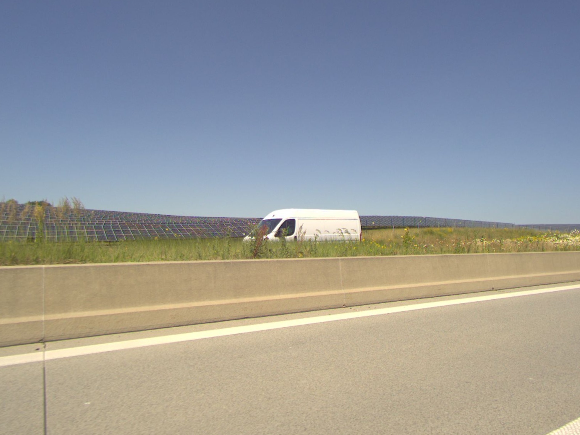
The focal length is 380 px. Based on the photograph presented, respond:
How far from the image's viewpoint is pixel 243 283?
617 centimetres

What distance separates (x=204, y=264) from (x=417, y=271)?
5.06 m

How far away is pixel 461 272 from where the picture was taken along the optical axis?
9.62m

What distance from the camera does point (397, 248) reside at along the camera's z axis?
9950 mm

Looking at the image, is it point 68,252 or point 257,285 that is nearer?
point 68,252

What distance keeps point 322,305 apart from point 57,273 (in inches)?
173

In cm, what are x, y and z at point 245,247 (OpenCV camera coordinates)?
(-86, 55, 729)

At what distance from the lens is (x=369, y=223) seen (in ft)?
62.7

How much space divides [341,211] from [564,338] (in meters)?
12.9

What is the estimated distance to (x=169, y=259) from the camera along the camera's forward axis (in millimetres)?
5567

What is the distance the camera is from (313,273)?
704cm

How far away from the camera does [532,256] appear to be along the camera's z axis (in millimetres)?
11687

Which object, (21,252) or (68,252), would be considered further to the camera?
(68,252)

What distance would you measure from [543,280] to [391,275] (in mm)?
6160

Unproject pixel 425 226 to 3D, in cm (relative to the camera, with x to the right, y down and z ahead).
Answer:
(1713, 114, 4970)

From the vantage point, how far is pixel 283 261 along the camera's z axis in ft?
22.1

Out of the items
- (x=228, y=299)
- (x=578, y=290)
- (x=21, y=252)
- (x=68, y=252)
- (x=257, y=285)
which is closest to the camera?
(x=21, y=252)

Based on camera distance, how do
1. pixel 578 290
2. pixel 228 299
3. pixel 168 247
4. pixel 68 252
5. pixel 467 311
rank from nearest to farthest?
pixel 68 252 → pixel 228 299 → pixel 467 311 → pixel 168 247 → pixel 578 290

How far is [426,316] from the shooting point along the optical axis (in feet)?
20.9

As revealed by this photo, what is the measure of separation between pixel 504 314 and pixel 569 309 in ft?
5.88

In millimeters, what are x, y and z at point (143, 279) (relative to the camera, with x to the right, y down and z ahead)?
(-2111, 851, 5336)

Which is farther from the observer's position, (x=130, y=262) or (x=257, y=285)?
(x=257, y=285)

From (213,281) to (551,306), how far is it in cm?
652
